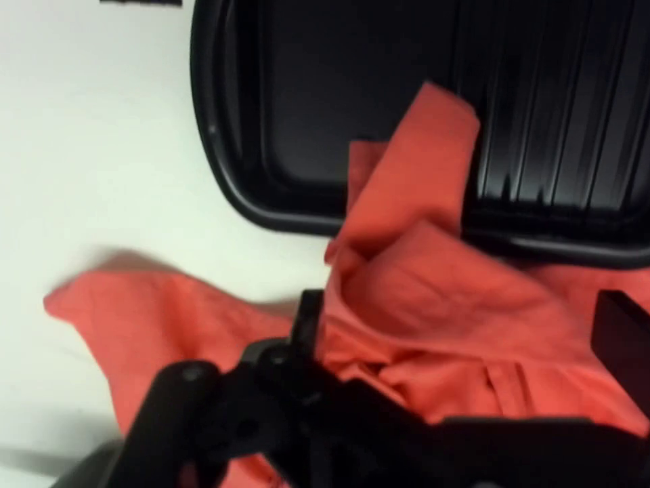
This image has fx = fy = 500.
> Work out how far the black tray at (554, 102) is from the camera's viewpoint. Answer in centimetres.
Approximately 23.4 centimetres
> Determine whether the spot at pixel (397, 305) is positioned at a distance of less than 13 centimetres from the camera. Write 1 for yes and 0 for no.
0
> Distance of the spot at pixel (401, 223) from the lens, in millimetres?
Approximately 239 millimetres
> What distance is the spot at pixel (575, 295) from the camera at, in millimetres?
Approximately 246 millimetres
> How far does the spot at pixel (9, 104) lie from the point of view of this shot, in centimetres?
Approximately 32.8 centimetres
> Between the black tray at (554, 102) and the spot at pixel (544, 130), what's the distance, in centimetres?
Approximately 1.4 centimetres
